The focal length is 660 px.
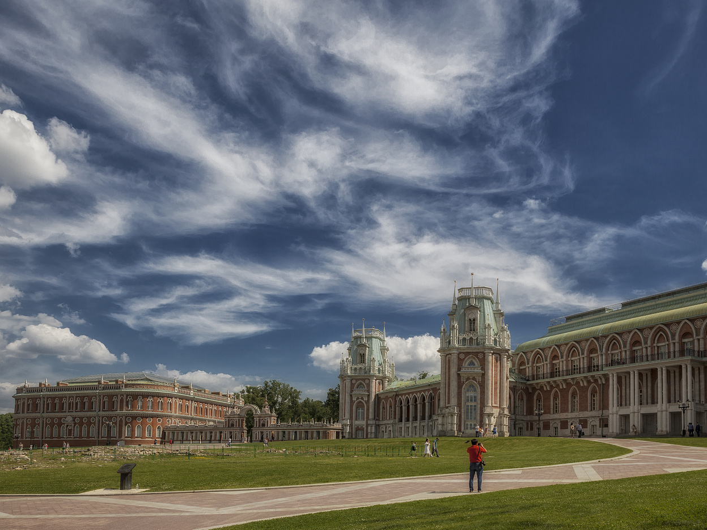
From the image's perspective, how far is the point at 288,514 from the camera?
1658 cm

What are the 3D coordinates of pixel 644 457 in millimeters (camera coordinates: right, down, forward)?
(14289, 9470, 32044)

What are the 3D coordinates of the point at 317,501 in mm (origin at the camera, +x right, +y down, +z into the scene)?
(-1047, 6861, 18980)

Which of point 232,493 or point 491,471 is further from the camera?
point 491,471

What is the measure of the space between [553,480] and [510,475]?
320 cm

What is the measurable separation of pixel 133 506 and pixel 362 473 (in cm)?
1057

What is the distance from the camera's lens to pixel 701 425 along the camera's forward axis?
195 ft

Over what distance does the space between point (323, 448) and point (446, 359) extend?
67.7ft

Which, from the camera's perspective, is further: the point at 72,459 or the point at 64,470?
the point at 72,459

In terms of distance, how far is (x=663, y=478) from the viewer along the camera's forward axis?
64.3 ft

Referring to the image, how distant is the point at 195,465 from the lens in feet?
120

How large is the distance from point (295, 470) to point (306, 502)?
36.9 feet

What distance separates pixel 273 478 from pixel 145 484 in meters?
4.91

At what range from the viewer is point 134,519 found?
1685cm

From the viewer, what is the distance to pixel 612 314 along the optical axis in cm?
7657

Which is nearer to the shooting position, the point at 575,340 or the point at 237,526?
the point at 237,526

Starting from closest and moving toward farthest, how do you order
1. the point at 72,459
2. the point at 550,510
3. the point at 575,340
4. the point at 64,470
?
the point at 550,510 → the point at 64,470 → the point at 72,459 → the point at 575,340

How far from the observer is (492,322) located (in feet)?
252

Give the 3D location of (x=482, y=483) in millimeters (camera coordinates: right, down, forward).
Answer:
(4376, 7387, 22128)

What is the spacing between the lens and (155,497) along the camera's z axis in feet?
69.1

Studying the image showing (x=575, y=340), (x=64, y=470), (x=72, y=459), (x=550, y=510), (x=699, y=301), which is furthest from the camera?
(x=575, y=340)

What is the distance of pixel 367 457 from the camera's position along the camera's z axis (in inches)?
1678

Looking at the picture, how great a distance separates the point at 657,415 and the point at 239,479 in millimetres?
49720
